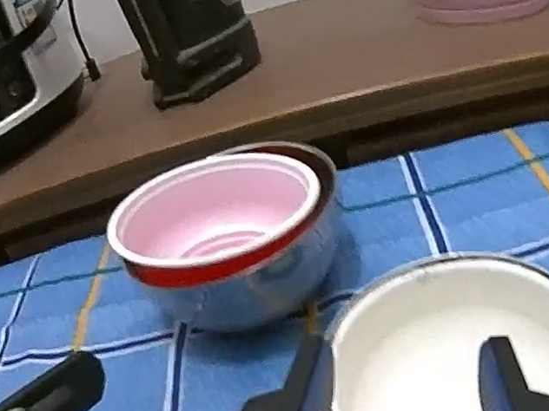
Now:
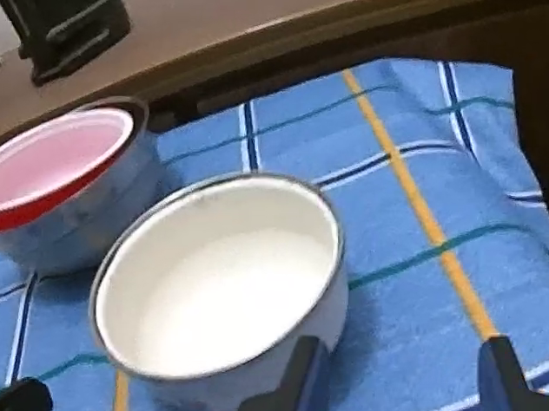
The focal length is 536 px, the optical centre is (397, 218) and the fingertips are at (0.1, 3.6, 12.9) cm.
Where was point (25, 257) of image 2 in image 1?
[184, 309]
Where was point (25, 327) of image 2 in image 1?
[179, 386]
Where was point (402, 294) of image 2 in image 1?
out of view
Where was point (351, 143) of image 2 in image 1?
[536, 215]
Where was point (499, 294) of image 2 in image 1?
out of view
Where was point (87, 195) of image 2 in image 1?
[278, 259]
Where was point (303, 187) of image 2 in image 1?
[542, 277]
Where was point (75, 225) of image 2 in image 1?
[253, 287]
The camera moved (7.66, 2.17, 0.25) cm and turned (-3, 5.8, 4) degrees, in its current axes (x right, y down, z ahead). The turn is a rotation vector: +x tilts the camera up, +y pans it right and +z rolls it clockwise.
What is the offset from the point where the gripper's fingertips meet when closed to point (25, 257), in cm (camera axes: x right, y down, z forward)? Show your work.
Same point in image 1: (184, 309)
Lens distortion: too large to triangulate
Depth by eye: about 23.3 cm
Right of the camera: about -19.7 cm
Down from the camera: about 2.0 cm
From the fingertips = (right, down, depth) - fingertips = (-19.7, 2.0, 23.3) - (0.1, 3.6, 12.9) = (-19.8, -1.6, 10.4) cm
Between the fingers? no
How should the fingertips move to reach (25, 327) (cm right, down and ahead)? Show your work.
Same point in image 1: (179, 386)
Lens distortion: too large to triangulate
Depth by eye: about 24.9 cm
Right of the camera: about -21.4 cm
Down from the camera: about 6.3 cm
From the fingertips = (right, down, depth) - fingertips = (-21.4, 6.3, 24.9) - (0.1, 3.6, 12.9) = (-21.5, 2.7, 12.0) cm
Between the fingers? no
